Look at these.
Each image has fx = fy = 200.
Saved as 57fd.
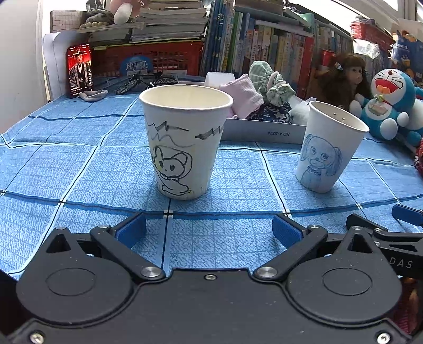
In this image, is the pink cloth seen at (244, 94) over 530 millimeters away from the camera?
no
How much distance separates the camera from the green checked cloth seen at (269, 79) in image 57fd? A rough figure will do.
~296 millimeters
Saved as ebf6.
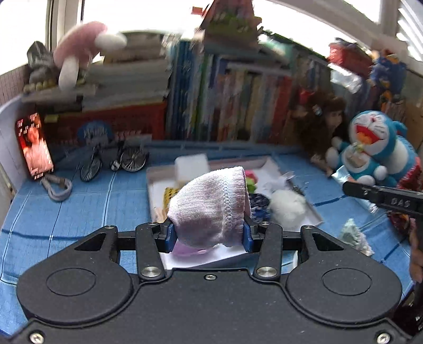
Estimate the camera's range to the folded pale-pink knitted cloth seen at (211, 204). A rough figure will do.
~124 millimeters
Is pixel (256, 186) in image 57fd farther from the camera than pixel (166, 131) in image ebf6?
no
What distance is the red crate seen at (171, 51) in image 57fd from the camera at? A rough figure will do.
~487 millimeters
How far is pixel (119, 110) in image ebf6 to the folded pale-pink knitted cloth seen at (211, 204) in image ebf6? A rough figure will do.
~403 millimeters
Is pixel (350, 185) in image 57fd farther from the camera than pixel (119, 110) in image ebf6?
no
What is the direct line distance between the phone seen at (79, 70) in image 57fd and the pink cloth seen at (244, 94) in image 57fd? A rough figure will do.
~470 millimeters
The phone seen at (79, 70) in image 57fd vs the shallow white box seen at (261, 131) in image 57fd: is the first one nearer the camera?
no
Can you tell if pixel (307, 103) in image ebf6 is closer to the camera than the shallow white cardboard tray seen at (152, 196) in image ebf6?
no
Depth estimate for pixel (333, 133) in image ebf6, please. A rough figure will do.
~533 millimeters
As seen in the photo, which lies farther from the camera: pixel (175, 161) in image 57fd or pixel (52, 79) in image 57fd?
pixel (52, 79) in image 57fd
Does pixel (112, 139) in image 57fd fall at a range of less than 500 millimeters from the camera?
yes
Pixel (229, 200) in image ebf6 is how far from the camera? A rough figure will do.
~123 millimeters
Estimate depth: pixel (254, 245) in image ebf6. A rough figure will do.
~97 millimeters
